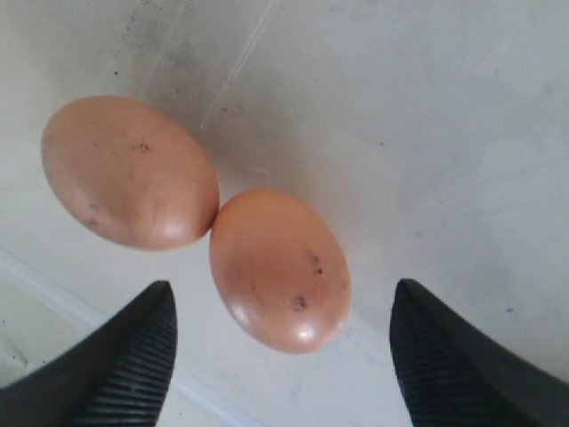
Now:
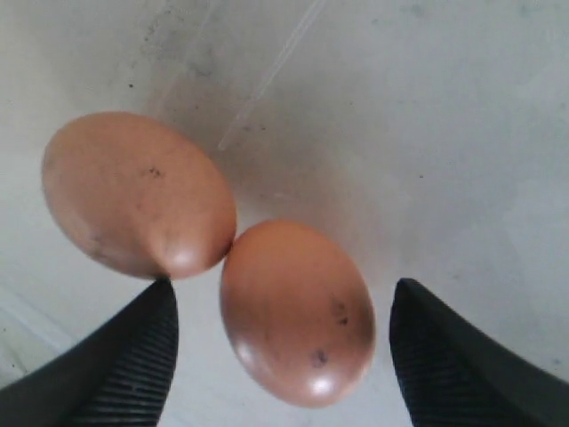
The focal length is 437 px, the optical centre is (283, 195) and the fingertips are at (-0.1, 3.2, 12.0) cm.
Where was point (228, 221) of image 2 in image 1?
[211, 194]
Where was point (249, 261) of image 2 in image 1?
[233, 226]
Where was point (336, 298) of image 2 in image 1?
[311, 252]
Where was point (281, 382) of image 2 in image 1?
[266, 330]
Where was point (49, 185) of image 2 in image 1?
[48, 159]
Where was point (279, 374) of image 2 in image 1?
[265, 318]
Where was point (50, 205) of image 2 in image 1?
[49, 178]
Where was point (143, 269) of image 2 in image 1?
[134, 238]
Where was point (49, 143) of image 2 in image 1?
[47, 124]
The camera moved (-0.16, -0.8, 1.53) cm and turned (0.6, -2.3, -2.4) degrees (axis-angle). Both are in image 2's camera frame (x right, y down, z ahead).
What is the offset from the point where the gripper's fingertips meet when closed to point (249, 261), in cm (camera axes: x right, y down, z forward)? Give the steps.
Same point in image 1: (233, 226)
Lens distortion: small
Without the rotation = (233, 226) rotated by (-0.6, 2.3, 2.4) degrees = (249, 229)
Disparity in y = 229 − 261 = -32 px
Pixels from centre = 229 − 195 = 34 px
Depth = (focal length × move down − pixels from centre × move ahead) / disparity = (437 × (-0.8) − 34 × 1.53) / (-32) = (-349.6 − 52.02) / (-32) = -401.62 / (-32) = 12.6 cm
Right of the camera = (x − centre x) × depth / focal length = (249 − 283) × 12.6 / 437 = -1.0 cm
Down from the camera = (y − centre y) × depth / focal length = (261 − 195) × 12.6 / 437 = 1.9 cm
Offset = (right, down, depth) − fingertips = (-1.0, 1.9, 12.6) − (-0.1, 3.2, 12.0) = (-0.9, -1.3, 0.6) cm
Is that point where the fingertips would close? maybe
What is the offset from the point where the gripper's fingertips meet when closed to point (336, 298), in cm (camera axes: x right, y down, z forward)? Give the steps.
Same point in image 1: (311, 252)
Lens distortion: small
Without the rotation = (311, 252) rotated by (-0.6, 2.3, 2.4) degrees = (326, 258)
Disparity in y = 258 − 298 = -40 px
Pixels from centre = 258 − 195 = 63 px
Depth = (focal length × move down − pixels from centre × move ahead) / disparity = (437 × (-0.8) − 63 × 1.53) / (-40) = (-349.6 − 96.39) / (-40) = -445.99 / (-40) = 11.1 cm
Right of the camera = (x − centre x) × depth / focal length = (336 − 283) × 11.1 / 437 = 1.3 cm
Down from the camera = (y − centre y) × depth / focal length = (298 − 195) × 11.1 / 437 = 2.6 cm
Offset = (right, down, depth) − fingertips = (1.3, 2.6, 11.1) − (-0.1, 3.2, 12.0) = (1.4, -0.6, -0.9) cm
Is that point where the fingertips would close? yes
